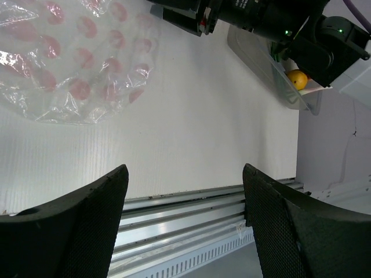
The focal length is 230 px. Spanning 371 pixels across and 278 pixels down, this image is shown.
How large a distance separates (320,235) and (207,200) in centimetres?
41.8

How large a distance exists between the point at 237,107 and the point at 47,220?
1.647 ft

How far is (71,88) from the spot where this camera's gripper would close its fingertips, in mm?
197

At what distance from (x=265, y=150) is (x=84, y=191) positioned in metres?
0.598

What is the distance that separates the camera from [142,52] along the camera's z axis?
34.0 centimetres

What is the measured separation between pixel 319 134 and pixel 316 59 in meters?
0.624

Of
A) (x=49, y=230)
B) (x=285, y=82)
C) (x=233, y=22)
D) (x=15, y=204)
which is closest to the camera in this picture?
(x=49, y=230)

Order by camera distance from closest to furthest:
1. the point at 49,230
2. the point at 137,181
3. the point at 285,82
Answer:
the point at 49,230 < the point at 137,181 < the point at 285,82

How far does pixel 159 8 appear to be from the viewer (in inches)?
14.15

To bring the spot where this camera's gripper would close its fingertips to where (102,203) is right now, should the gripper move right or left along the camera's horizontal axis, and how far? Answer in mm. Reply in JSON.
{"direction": "left", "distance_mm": 36}

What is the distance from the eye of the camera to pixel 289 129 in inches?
29.31

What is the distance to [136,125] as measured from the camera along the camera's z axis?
33.8 cm

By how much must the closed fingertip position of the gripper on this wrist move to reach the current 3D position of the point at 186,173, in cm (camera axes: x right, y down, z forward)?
(0.3, 4.8, 26.9)

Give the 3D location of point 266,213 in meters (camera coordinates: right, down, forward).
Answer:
(0.037, 0.035, 0.103)

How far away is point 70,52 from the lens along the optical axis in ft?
0.879

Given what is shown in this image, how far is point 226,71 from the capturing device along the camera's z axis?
491mm

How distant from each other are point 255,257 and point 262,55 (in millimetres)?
525

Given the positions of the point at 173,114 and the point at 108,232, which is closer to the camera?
the point at 108,232

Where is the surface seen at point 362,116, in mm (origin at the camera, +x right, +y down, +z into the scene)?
(580, -68, 731)

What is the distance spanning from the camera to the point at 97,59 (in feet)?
0.956

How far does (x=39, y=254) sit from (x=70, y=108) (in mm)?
242

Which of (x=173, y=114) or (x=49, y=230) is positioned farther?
(x=173, y=114)

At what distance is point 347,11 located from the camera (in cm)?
78.1

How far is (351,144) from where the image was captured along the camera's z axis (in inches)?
29.40

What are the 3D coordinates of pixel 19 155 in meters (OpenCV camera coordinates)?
(-0.177, 0.019, 0.238)

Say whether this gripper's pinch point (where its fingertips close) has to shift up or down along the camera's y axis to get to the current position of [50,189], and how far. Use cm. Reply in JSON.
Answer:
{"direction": "down", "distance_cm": 4.3}

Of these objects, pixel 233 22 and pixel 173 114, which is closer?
pixel 233 22
